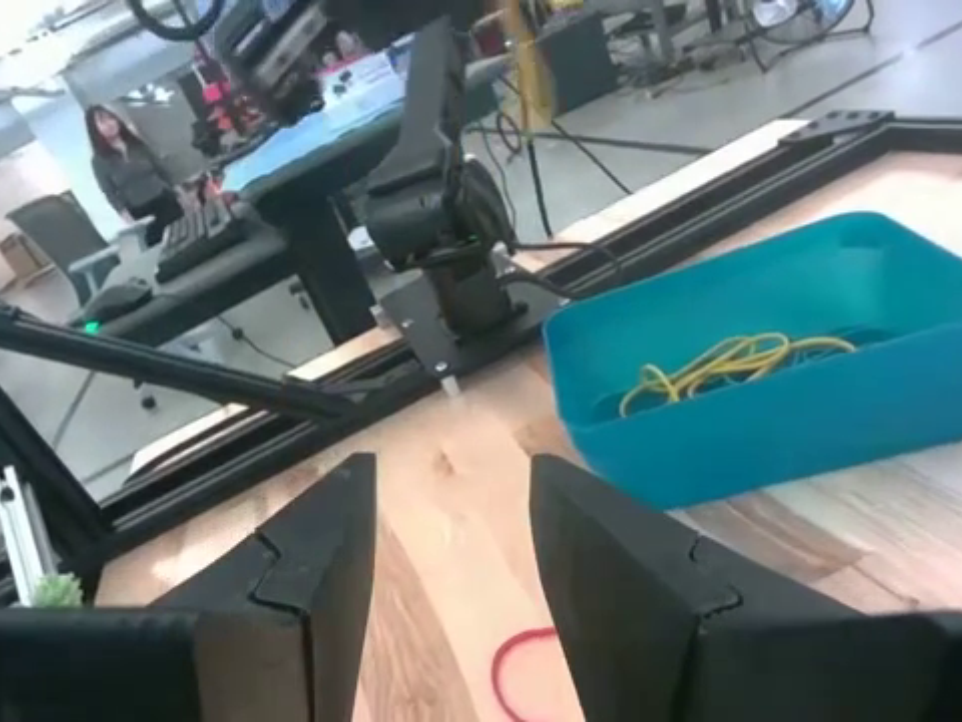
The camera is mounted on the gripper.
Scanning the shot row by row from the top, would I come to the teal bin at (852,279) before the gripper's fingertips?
Yes.

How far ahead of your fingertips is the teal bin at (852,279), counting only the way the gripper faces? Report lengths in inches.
The axial distance from the jaws to the teal bin at (852,279) is 10.2 inches.

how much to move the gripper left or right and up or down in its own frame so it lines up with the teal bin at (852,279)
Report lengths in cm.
The sideways and vertical offset from the gripper's axis to the teal bin at (852,279) is 24.5 centimetres right and 2.6 centimetres down.

